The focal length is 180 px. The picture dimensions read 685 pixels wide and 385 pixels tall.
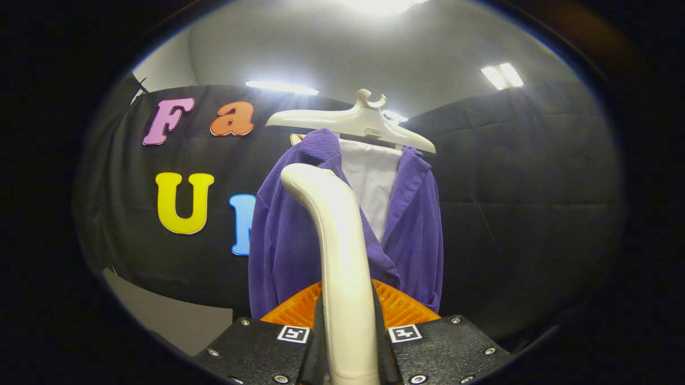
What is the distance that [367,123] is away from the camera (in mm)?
350

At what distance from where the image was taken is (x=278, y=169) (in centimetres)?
27.2

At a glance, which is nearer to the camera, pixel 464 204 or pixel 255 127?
pixel 464 204

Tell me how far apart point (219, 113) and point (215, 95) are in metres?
0.16

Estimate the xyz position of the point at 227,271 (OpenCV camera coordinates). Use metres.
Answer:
(-0.520, 0.393, 0.635)

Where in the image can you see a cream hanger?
(352, 123)

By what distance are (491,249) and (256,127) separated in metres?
1.20

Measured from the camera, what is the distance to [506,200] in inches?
19.05

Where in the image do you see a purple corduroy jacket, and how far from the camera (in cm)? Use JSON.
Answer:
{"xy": [287, 240], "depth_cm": 24.2}

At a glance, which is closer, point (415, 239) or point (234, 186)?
point (415, 239)

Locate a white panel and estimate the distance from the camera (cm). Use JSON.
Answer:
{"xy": [373, 178], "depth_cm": 32.4}

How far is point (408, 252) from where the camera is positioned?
0.30 metres

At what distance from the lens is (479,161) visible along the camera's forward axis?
60.7cm

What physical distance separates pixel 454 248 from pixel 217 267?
1.06m

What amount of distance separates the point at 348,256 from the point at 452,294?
83.9 centimetres

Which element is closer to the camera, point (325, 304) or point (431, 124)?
point (325, 304)

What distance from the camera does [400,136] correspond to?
14.99 inches

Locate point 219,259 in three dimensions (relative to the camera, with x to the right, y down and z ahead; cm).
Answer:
(-54.7, 32.8, 62.9)

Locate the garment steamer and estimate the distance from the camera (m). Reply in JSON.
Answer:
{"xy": [335, 246], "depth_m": 0.116}

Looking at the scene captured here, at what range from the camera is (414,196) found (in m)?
0.32

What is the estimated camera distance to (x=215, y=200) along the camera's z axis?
66.6 centimetres
